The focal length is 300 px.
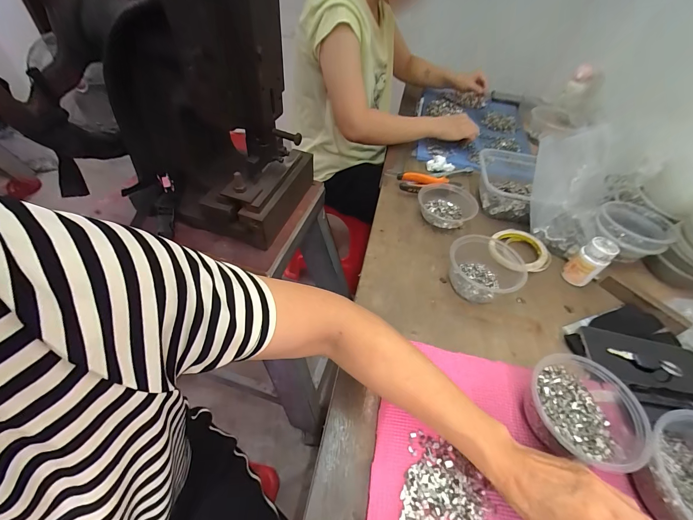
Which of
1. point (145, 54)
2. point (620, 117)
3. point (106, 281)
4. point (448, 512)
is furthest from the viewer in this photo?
point (620, 117)

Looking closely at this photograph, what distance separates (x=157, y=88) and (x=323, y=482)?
673 mm

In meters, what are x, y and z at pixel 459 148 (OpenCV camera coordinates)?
(0.283, -0.279, 0.762)

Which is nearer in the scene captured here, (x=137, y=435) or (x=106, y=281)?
(x=106, y=281)

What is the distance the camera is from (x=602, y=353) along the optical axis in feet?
1.420

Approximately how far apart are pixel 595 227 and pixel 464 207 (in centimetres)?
23.6

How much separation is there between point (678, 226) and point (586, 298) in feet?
0.672

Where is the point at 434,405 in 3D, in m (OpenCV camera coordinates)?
(0.088, 0.145, 0.304)

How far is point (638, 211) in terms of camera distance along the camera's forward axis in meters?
0.573

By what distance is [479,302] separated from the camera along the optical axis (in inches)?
19.09

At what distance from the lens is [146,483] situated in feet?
0.697

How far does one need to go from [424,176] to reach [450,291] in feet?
0.927

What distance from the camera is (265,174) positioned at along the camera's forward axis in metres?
0.601

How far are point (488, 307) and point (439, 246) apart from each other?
0.450ft

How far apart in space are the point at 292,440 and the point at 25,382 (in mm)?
944

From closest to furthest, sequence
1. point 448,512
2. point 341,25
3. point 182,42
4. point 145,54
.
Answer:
point 448,512 < point 182,42 < point 145,54 < point 341,25

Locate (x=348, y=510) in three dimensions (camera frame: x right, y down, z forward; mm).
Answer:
(2, 255, 310)

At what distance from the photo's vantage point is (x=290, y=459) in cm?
92.3

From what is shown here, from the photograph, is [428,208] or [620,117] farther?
[620,117]

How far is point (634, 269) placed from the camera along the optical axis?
0.560 metres

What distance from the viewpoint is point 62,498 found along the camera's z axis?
0.585 feet

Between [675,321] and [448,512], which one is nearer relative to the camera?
[448,512]

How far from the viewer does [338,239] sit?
1.154m
